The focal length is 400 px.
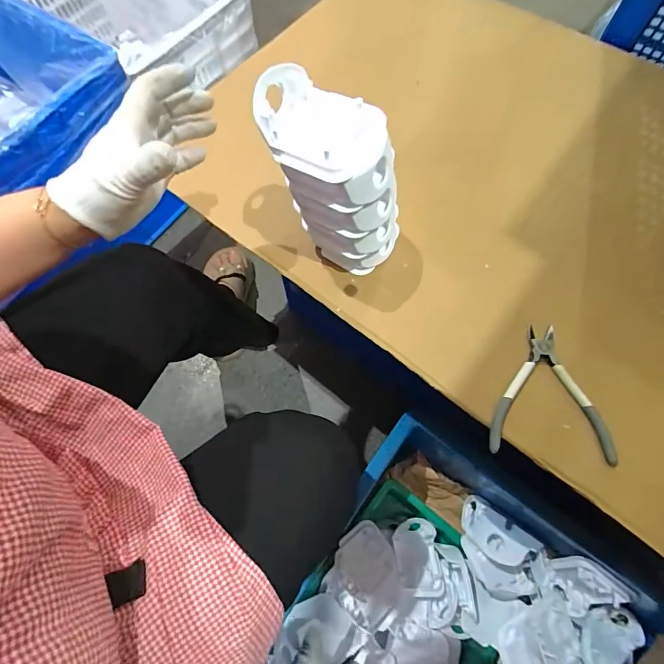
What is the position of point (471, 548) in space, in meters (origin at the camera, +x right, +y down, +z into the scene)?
(0.209, 0.325, 0.608)

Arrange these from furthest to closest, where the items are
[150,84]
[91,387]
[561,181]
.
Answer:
[561,181] → [91,387] → [150,84]

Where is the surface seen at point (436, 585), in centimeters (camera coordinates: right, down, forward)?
(16.1, 38.9, 62.0)

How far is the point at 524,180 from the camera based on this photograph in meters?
0.519

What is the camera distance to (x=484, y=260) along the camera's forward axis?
477mm

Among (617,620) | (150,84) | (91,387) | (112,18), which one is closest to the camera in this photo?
(150,84)

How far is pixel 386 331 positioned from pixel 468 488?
1.219 ft

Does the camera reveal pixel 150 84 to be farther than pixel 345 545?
No

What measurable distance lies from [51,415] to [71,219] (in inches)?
6.78

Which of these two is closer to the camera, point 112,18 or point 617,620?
point 617,620

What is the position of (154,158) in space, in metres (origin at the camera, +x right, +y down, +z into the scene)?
(-0.122, -0.119, 0.278)

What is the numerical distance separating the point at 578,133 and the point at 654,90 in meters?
0.102

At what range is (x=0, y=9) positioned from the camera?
727 mm

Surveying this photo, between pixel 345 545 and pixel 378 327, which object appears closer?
pixel 378 327

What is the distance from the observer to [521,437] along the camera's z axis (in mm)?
406

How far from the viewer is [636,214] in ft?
1.616

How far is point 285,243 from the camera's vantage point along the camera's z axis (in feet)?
1.664

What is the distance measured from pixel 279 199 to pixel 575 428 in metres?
0.427

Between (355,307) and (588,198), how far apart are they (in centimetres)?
32.7

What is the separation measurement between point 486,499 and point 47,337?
646 mm

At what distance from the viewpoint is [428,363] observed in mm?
437

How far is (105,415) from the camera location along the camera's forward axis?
36.4 centimetres

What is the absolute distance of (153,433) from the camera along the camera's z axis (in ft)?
1.195
